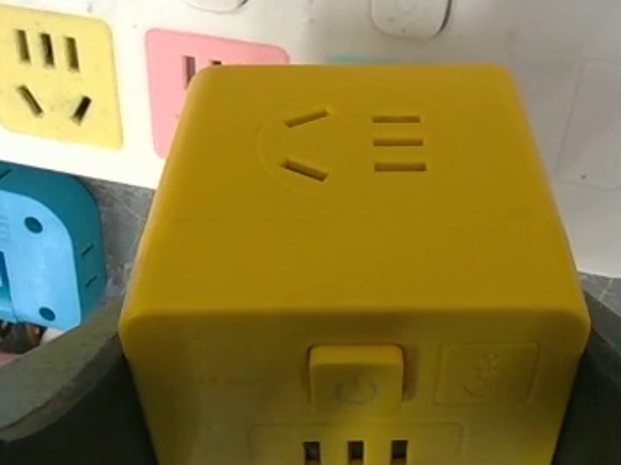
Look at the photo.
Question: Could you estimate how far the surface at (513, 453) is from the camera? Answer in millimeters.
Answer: 109 millimeters.

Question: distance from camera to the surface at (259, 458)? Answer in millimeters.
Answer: 111 millimeters.

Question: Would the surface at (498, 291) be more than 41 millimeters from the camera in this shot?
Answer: Yes.

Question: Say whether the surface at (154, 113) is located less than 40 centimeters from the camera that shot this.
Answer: Yes.

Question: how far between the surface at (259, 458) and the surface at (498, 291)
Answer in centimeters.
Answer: 4.2 centimeters.

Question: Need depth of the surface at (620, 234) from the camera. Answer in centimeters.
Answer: 16.6 centimeters.

